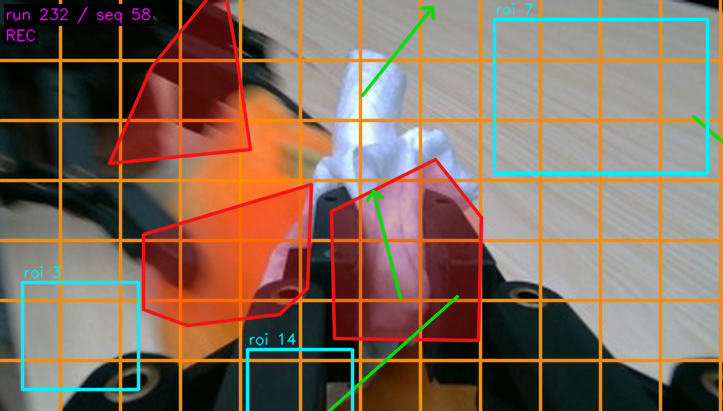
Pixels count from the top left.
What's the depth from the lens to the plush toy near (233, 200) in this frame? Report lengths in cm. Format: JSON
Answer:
{"answer_cm": 11.8}
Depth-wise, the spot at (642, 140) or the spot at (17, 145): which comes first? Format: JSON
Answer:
{"answer": "spot at (17, 145)"}
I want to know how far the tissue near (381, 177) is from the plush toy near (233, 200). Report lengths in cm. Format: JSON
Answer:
{"answer_cm": 4.5}
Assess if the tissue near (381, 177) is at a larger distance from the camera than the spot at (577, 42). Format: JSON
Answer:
{"answer": false}
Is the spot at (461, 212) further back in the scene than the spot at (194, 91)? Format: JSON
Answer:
{"answer": false}
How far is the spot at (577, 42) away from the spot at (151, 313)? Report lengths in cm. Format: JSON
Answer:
{"answer_cm": 39.8}
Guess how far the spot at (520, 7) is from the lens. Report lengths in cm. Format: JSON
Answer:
{"answer_cm": 45.5}
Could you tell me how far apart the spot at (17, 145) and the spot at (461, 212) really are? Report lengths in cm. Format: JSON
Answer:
{"answer_cm": 13.2}
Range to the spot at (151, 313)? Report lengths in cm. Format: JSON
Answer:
{"answer_cm": 22.4}
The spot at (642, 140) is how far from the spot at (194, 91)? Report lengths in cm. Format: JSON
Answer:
{"answer_cm": 28.1}
